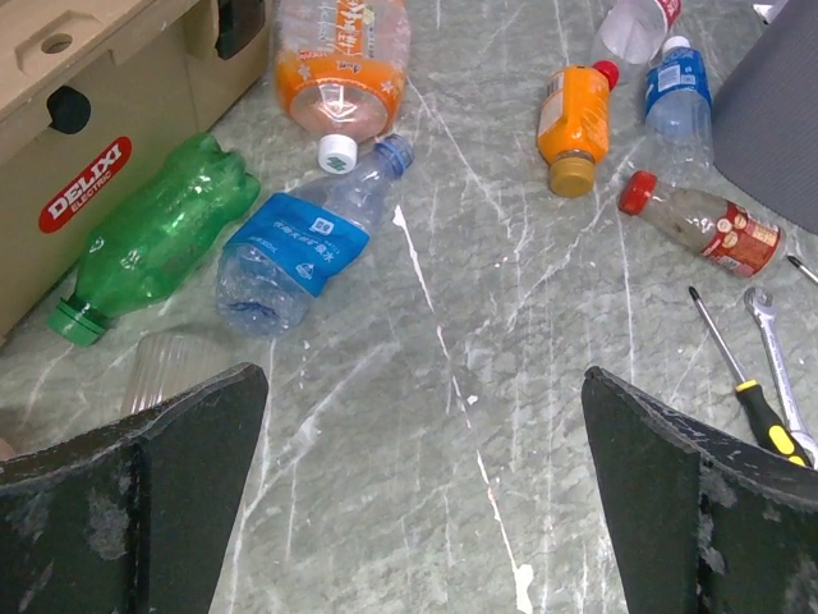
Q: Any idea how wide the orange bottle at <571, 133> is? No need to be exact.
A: 0.06 metres.
